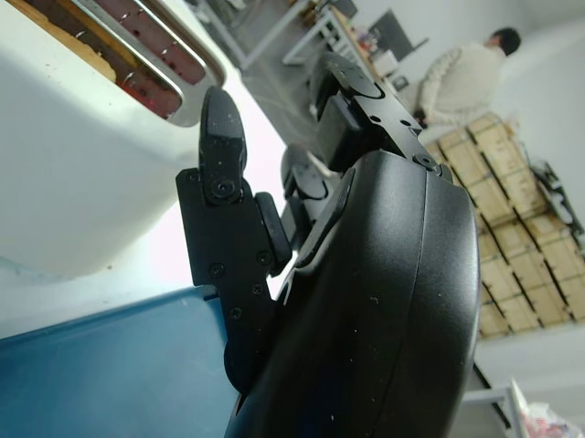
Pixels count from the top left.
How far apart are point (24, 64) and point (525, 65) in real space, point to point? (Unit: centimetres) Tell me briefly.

The segment joining point (24, 64) and point (525, 65) has a length of 337.7 cm.

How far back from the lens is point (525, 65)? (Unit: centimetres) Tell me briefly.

The camera sees point (525, 65) at a depth of 233.9 cm.

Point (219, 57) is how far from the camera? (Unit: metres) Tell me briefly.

In this image, the depth of point (219, 57) is roughly 0.182 m.

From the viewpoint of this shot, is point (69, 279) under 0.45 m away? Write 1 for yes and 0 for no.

1

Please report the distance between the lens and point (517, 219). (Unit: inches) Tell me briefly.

Relative to the camera, point (517, 219) sits at a depth of 94.9 in.

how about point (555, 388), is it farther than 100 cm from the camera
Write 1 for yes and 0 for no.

1

